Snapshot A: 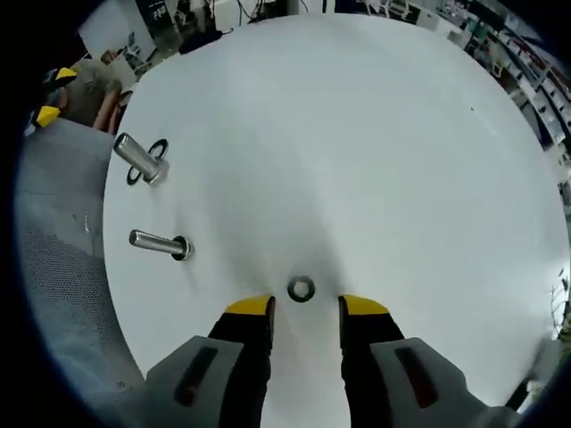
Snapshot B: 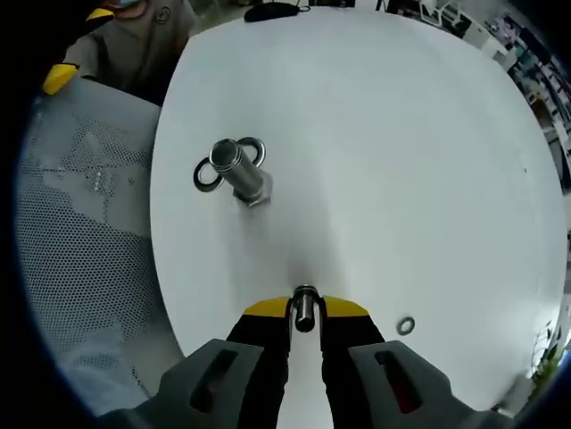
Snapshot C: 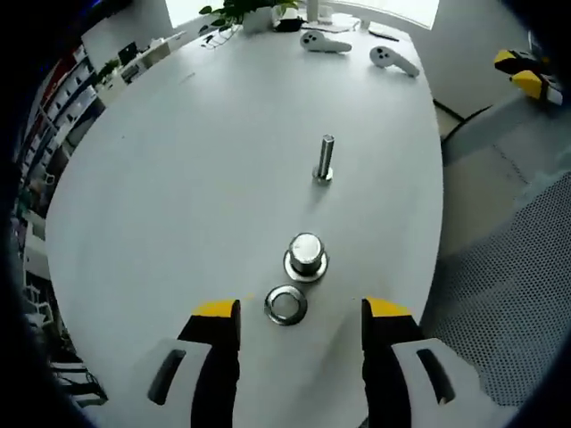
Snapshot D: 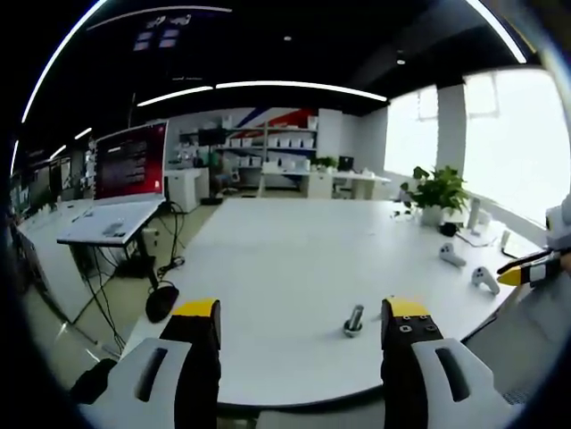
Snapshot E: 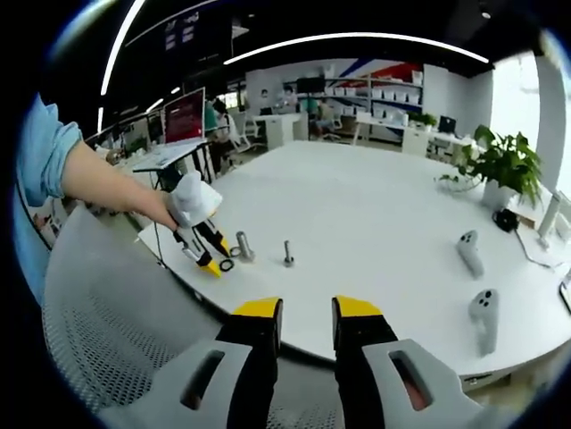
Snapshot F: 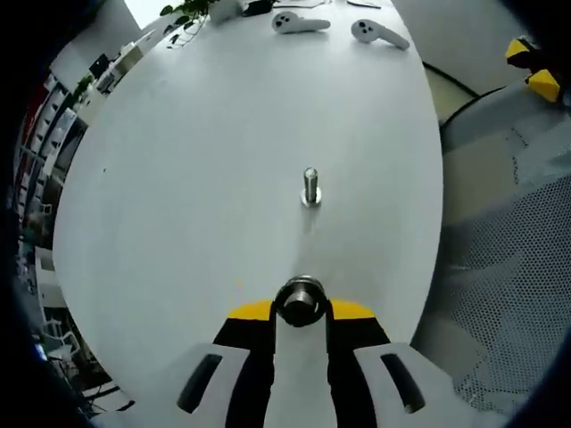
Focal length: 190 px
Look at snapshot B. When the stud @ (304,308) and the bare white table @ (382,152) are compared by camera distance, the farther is the bare white table.
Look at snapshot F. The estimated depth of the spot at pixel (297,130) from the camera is 20.5 centimeters.
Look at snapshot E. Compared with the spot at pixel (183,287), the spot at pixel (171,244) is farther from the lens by 11.2 centimeters.
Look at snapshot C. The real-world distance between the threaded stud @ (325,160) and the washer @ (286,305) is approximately 13.1 centimeters.
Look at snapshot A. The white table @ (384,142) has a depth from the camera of 15.8 centimeters.
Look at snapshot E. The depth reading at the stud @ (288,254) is 35.6 centimeters.
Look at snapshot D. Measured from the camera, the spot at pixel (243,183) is 502.9 centimeters away.
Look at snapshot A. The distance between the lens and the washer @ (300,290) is 12.6 centimeters.
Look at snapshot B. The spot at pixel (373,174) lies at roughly 15.1 centimeters from the camera.
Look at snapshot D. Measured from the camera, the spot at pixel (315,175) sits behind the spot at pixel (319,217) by 203.9 centimeters.
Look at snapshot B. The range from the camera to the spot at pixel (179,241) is 15.3 centimeters.
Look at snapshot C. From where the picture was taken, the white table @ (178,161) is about 21.3 centimeters away.
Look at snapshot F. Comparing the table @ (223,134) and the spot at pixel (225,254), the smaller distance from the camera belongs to the spot at pixel (225,254).
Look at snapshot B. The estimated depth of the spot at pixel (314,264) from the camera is 14.2 centimeters.
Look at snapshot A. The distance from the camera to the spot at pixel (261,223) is 14.0 centimeters.
